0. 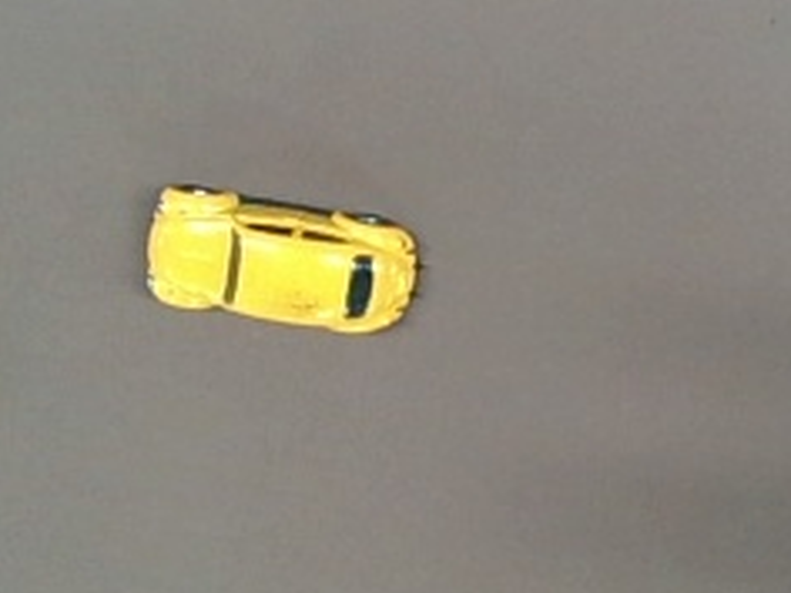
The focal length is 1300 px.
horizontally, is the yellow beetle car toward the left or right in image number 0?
left
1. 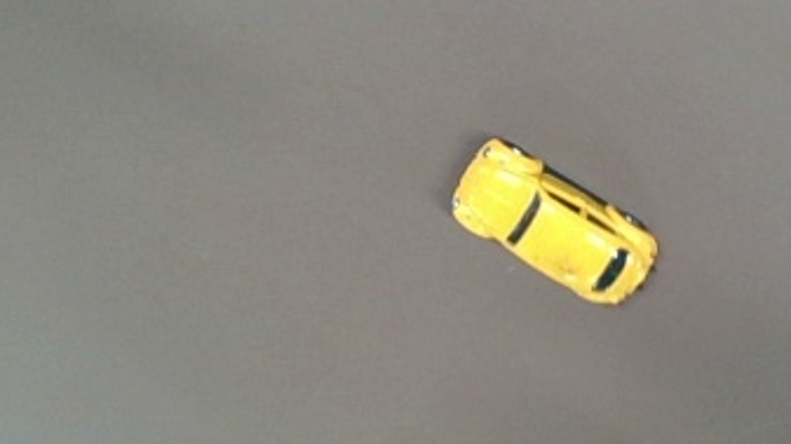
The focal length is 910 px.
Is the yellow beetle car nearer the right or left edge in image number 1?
right
